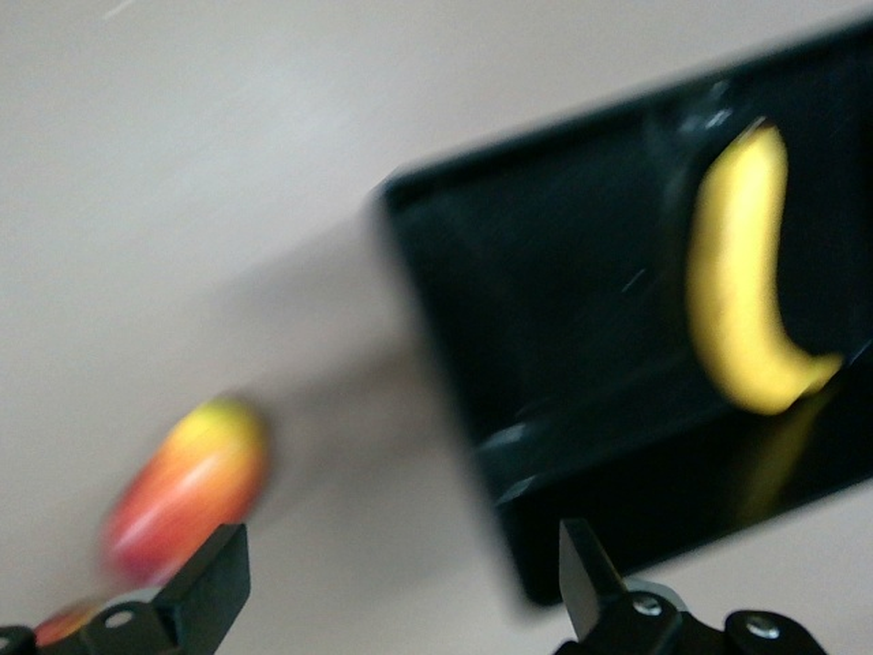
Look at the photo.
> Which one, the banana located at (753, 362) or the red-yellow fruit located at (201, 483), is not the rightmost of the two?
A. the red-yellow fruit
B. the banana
A. the red-yellow fruit
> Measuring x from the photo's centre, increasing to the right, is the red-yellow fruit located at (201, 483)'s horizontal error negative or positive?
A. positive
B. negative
B. negative
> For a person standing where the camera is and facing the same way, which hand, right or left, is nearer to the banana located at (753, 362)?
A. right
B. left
A. right
